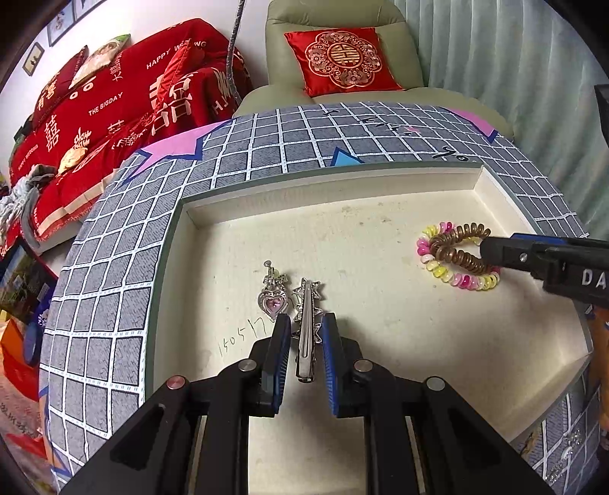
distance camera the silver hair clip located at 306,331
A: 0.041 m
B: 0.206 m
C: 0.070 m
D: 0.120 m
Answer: D
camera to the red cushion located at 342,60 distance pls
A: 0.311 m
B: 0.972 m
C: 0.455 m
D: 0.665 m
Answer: D
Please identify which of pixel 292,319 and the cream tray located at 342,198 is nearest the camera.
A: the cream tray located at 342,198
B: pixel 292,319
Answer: B
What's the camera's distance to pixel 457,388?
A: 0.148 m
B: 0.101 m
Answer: B
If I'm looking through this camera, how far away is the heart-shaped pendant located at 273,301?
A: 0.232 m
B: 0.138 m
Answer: B
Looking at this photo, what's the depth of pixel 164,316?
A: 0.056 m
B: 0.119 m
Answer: B
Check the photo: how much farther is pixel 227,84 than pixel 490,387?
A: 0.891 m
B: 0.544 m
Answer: B
